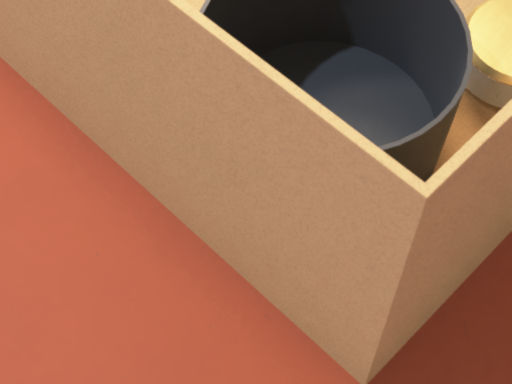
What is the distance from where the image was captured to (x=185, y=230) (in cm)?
54.1

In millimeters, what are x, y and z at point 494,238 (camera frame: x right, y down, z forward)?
(145, 28, 497)

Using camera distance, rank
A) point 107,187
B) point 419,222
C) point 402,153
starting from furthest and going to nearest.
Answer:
point 107,187 > point 402,153 > point 419,222

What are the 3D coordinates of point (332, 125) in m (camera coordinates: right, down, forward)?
(0.029, -0.026, 0.314)

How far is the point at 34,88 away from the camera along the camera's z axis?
0.604 m

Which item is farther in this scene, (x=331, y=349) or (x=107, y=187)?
(x=107, y=187)

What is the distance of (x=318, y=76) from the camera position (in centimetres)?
59.8

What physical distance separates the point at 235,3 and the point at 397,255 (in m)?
0.264

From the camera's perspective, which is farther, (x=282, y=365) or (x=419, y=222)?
(x=282, y=365)

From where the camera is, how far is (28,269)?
52.8 cm

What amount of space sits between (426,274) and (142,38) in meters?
0.179

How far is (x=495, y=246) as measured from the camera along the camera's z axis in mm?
529

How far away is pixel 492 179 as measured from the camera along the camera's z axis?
37.1cm

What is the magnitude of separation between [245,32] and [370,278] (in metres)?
0.258

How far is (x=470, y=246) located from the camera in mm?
448

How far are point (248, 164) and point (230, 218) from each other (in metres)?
0.077

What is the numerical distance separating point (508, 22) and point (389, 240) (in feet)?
1.007

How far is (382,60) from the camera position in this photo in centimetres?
60.6

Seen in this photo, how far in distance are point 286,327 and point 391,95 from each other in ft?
0.628

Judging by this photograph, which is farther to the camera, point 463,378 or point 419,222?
point 463,378

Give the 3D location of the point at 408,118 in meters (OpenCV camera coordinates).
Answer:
(0.108, -0.052, 0.578)

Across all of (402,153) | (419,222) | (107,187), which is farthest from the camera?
(107,187)

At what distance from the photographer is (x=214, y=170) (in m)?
0.439
